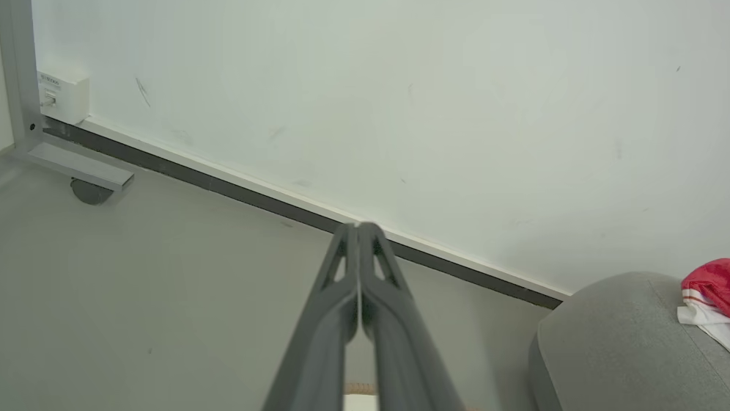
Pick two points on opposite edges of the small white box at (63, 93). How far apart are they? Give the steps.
Physical size ≈ 8.9 cm
Edges: (63, 74), (63, 121)
Apparent size = 121 − 74 = 47 px
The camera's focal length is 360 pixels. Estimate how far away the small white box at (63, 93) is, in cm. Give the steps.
Distance from the camera = focal length × physical size / apparent size = 360 × 8.9 / 47 = 68.2 cm
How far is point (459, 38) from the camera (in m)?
0.587
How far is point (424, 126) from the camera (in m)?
0.678
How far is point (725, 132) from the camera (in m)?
0.639
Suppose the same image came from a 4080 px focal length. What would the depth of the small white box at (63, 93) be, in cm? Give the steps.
Distance from the camera = focal length × physical size / apparent size = 4080 × 8.9 / 47 = 772.6 cm
